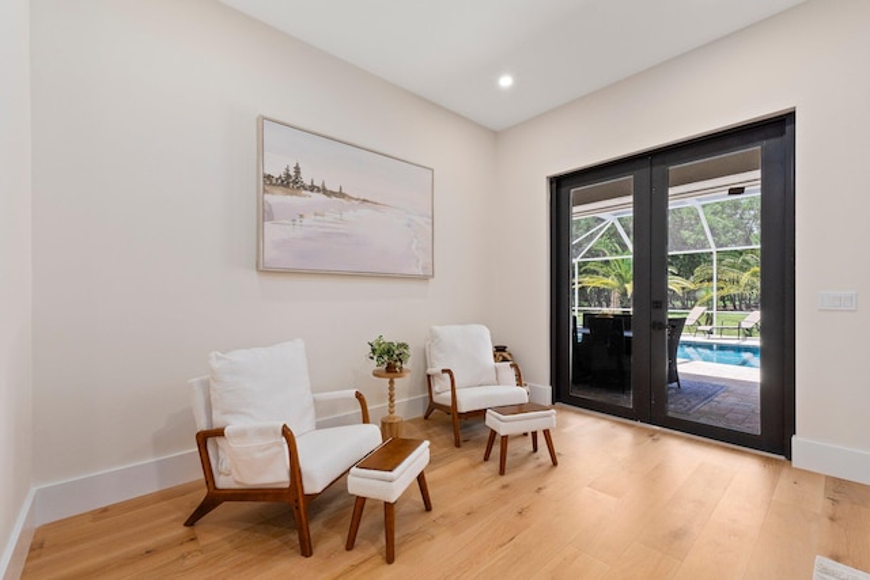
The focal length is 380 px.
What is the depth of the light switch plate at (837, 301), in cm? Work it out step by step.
Edges: (818, 301), (857, 301)
True size ~ 25.8 cm
Size in the image = 857 - 818 = 39 px
Depth = focal length * true size / size in the image = 380 * 25.8 / 39 = 251.4 cm
